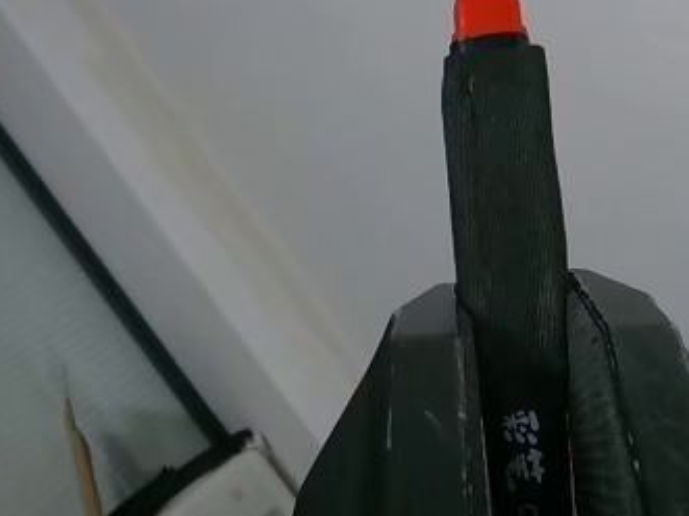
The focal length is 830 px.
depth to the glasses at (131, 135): No glasses in view
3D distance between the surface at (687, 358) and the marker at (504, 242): 2.5 cm
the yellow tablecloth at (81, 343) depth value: Not in view
